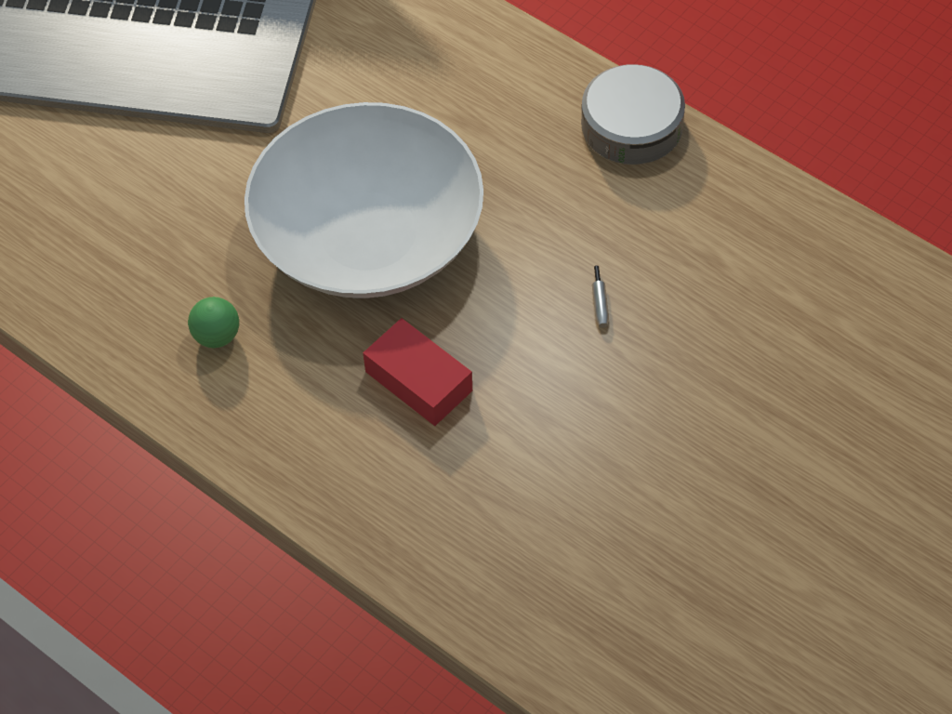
camera depth of the ball @ (213, 322): 1.5m.
the can @ (632, 114) depth from viewpoint: 1.6m.
the bowl @ (363, 199) camera depth: 1.6m.
estimated depth of the block @ (417, 372): 1.5m.
point (564, 386) range from camera: 1.5m.
point (400, 192) depth from viewpoint: 1.6m.
dist the ball @ (213, 322) to point (822, 278): 0.5m.
